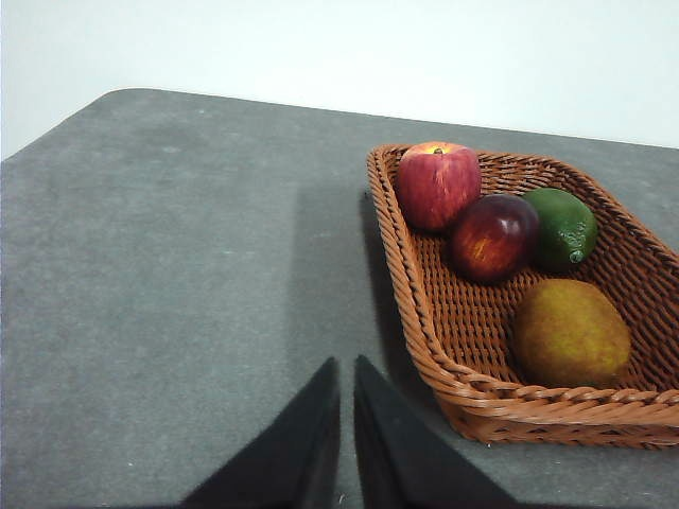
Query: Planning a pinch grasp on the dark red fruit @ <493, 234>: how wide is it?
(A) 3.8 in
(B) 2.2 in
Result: (B)
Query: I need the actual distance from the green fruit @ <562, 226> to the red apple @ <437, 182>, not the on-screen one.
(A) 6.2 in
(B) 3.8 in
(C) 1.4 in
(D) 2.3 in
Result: (B)
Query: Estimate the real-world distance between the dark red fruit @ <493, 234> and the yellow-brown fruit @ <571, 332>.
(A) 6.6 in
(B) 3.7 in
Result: (B)
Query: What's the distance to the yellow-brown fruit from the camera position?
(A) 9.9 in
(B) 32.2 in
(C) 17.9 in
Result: (A)
